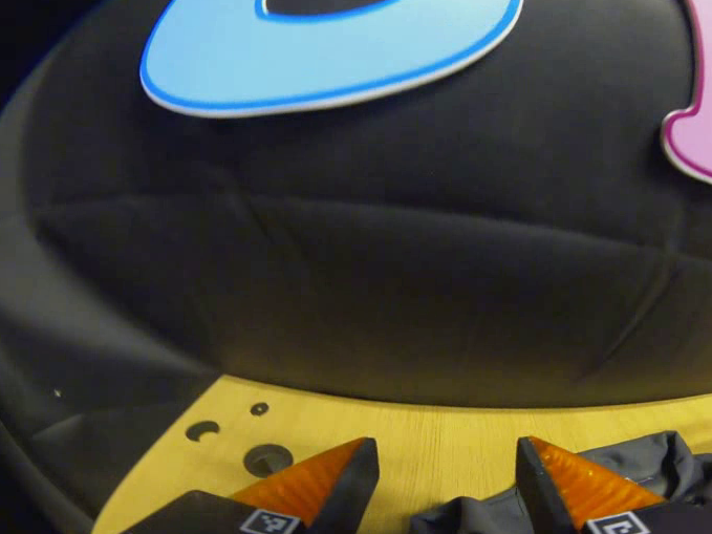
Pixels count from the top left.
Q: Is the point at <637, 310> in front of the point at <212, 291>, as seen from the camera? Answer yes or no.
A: Yes
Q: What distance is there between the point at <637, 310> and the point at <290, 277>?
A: About 289 millimeters apart.
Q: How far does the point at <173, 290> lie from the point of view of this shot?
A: About 307 millimeters from the camera.
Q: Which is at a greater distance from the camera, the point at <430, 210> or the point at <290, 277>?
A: The farther one is the point at <290, 277>.
